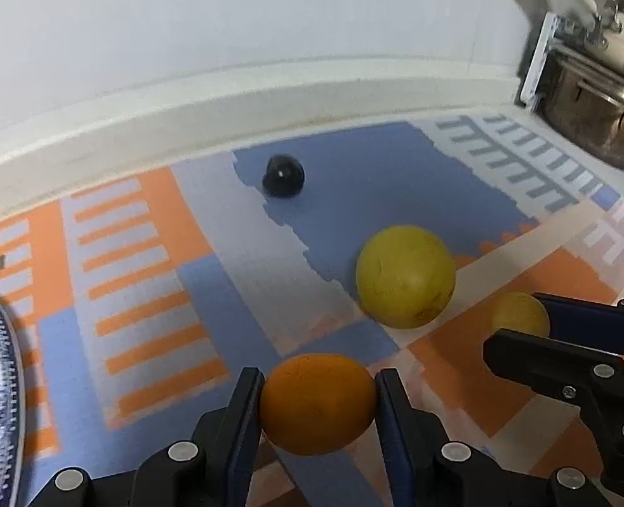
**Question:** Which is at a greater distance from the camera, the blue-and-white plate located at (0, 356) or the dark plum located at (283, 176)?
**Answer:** The dark plum

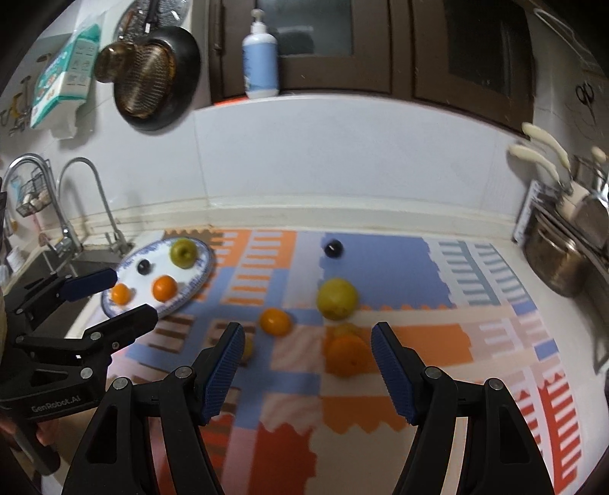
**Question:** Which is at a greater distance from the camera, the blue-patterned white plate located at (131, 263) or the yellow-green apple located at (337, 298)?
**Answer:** The blue-patterned white plate

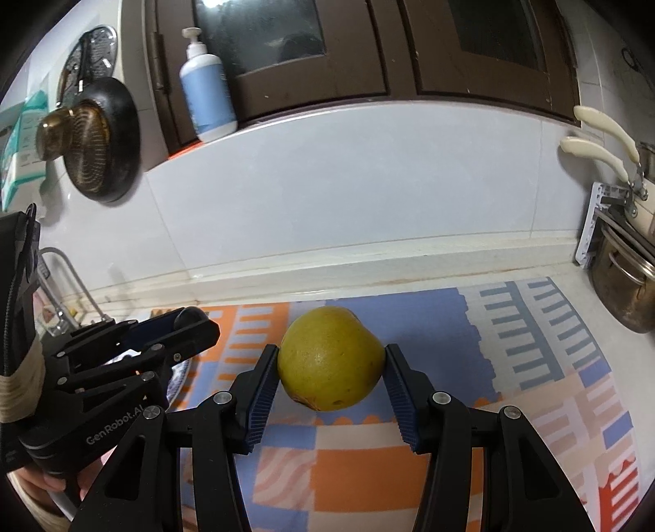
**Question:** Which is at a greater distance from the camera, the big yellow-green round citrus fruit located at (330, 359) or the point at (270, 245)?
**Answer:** The point at (270, 245)

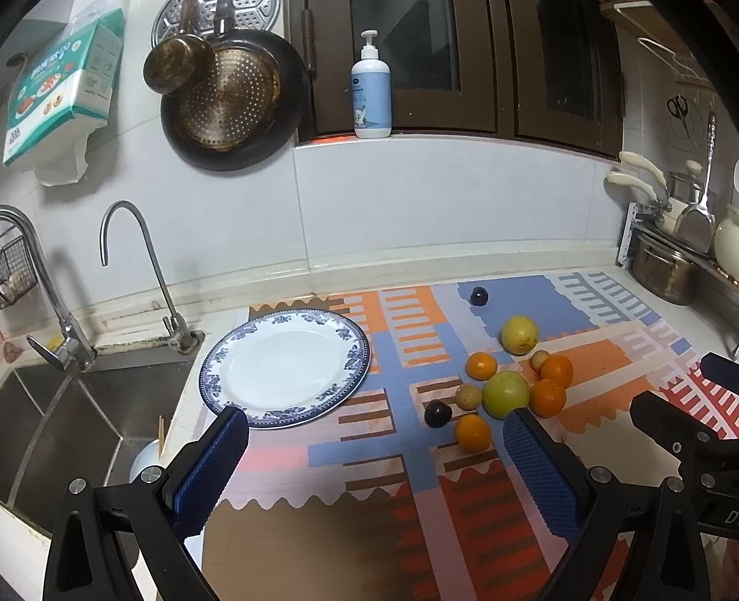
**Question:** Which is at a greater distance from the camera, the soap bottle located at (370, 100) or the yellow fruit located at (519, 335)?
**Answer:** The soap bottle

